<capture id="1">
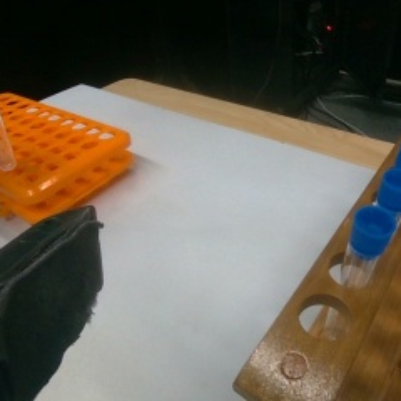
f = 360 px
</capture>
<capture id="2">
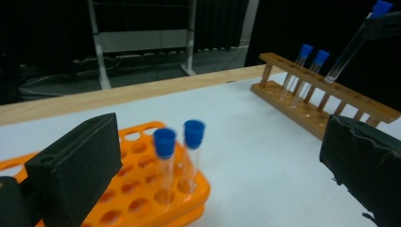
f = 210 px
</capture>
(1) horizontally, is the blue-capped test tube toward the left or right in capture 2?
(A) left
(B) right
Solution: (B)
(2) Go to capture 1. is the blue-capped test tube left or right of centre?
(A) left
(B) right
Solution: (A)
